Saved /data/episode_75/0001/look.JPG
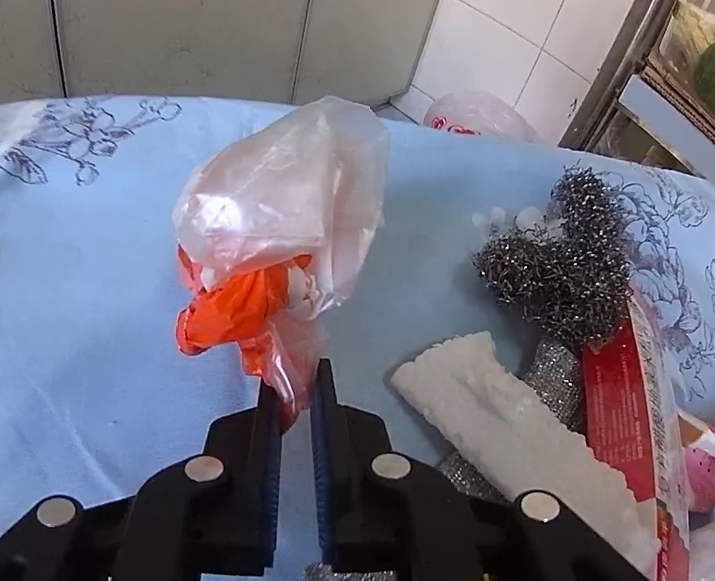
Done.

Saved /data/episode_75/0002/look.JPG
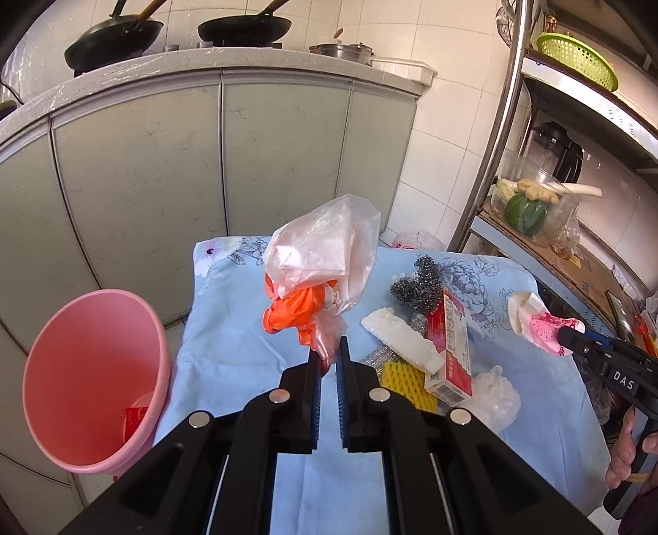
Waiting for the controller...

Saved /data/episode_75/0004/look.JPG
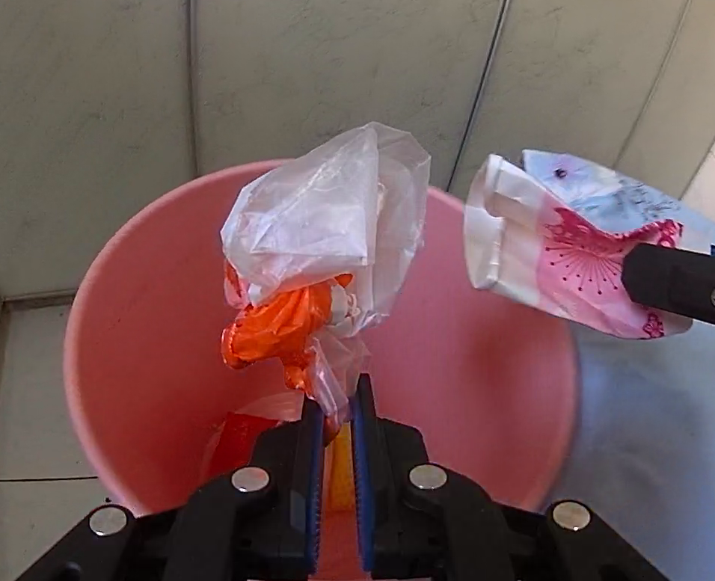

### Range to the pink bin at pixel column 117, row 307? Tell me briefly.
It's about 19.6 centimetres away.

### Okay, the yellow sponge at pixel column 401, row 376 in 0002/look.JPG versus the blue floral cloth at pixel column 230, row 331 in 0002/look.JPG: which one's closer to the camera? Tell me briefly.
It looks like the yellow sponge is nearer.

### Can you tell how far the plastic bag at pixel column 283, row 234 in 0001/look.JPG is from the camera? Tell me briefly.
About 9.3 centimetres from the camera.

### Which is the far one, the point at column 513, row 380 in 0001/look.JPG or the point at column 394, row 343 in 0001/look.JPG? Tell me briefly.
The point at column 394, row 343 in 0001/look.JPG is farther.

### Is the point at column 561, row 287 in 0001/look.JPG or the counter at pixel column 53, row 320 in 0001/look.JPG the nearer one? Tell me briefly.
The counter at pixel column 53, row 320 in 0001/look.JPG is nearer.

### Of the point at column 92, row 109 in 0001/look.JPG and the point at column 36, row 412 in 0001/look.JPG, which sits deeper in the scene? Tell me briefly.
The point at column 92, row 109 in 0001/look.JPG is further.

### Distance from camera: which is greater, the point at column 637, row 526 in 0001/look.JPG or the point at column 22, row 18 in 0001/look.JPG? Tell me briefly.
The farther one is the point at column 22, row 18 in 0001/look.JPG.

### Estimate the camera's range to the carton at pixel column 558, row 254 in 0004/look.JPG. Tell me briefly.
Close to 13.2 centimetres.

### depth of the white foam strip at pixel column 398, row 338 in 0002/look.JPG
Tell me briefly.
Depth: 23.2 centimetres.

